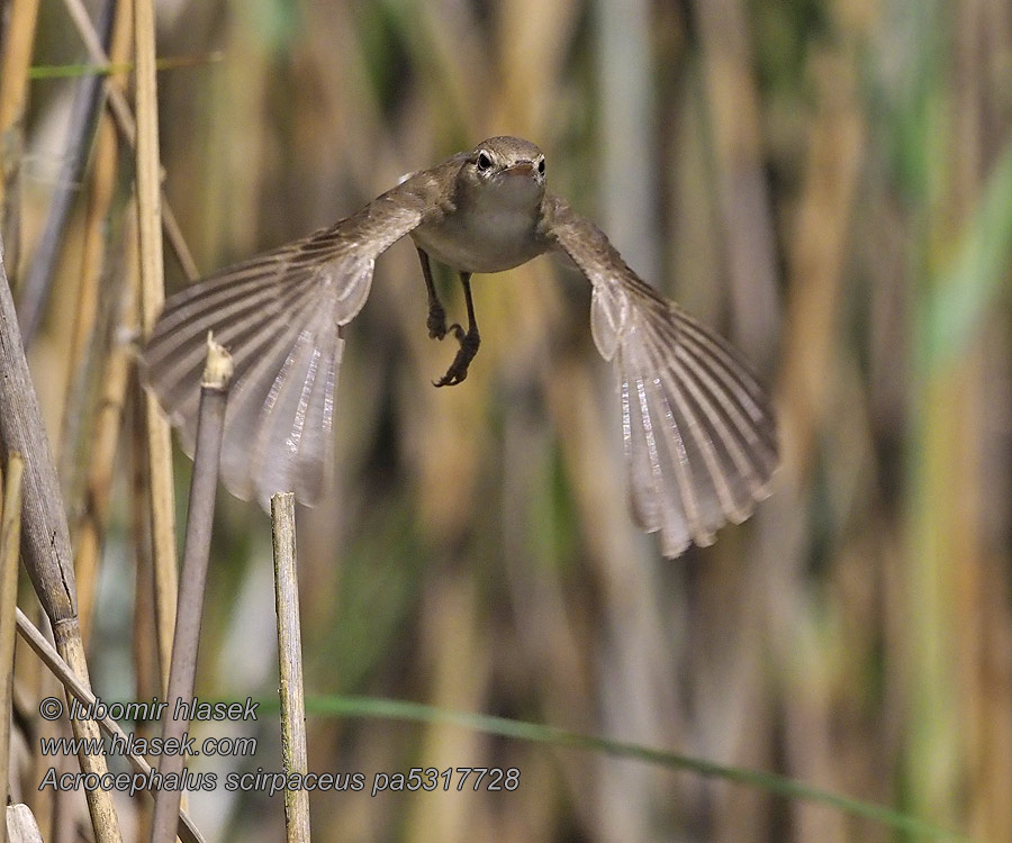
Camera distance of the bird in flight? ~16.9 inches
